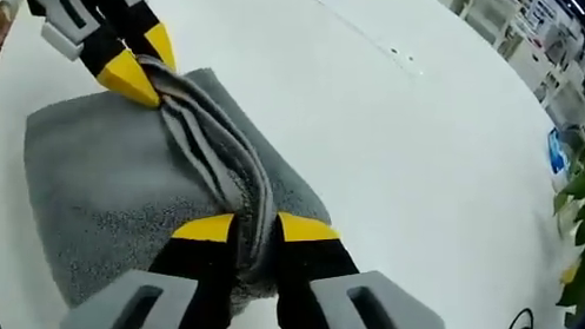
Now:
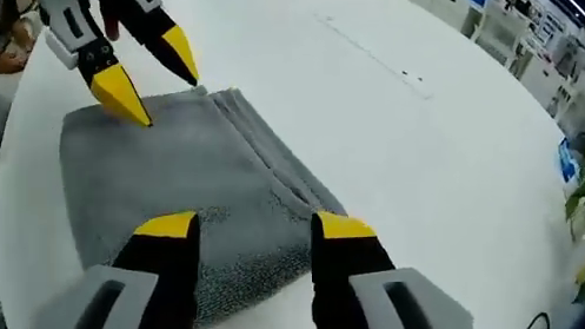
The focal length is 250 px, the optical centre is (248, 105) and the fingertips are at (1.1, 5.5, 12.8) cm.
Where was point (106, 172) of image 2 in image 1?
[74, 169]
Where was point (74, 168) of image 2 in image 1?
[40, 167]
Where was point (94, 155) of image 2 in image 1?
[62, 151]
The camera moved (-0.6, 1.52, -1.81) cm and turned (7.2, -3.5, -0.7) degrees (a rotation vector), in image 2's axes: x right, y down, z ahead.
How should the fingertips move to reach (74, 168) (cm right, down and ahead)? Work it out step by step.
Match in image 1: (40, 167)
Lens distortion: too large to triangulate
Depth by eye ≈ 18.7 cm
Right of the camera ≈ -16.2 cm
Down from the camera ≈ 5.9 cm
From the fingertips = (right, down, depth) − fingertips = (-16.2, 5.9, 18.7) − (1.1, 5.5, 12.8) = (-17.3, 0.4, 5.9) cm
Between the fingers? no
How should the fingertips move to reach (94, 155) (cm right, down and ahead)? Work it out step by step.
Match in image 1: (62, 151)
Lens distortion: large, but it has little effect on this depth
Corrected for the turn = (62, 151) rotated by (-7.2, 3.5, 0.7) degrees = (79, 180)
Shift in y = 180 − 155 = 25 px
Pixels from centre = 180 − 105 = 75 px
Depth = (focal length × move down − pixels from centre × move ahead) / shift = (250 × 1.52 − 75 × (-1.81)) / 25 = (380 − (-135.75)) / 25 = 515.75 / 25 = 20.6 cm
Right of the camera ≈ -14.9 cm
Down from the camera ≈ 4.8 cm
From the fingertips = (right, down, depth) − fingertips = (-14.9, 4.8, 20.6) − (1.1, 5.5, 12.8) = (-16.0, -0.7, 7.8) cm
Between the fingers? no
